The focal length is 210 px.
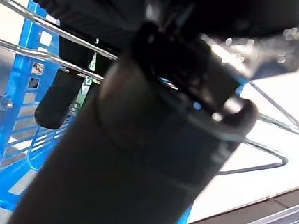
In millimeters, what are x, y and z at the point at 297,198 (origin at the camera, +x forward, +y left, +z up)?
(618, -447, -261)

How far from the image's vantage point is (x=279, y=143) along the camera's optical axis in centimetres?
60.1

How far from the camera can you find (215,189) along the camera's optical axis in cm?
56.4

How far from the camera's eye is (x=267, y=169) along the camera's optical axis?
599mm

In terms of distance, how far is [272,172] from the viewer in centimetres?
60.4

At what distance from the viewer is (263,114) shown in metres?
0.58

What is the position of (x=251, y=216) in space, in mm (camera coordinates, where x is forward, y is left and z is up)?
(575, -286, -296)

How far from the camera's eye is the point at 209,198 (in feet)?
1.84

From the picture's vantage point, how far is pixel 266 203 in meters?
0.60

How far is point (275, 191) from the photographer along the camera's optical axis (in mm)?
612

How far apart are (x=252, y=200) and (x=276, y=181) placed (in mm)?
93

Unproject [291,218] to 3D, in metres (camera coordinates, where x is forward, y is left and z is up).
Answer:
(0.551, -0.386, -0.291)

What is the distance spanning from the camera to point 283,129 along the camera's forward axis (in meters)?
0.60
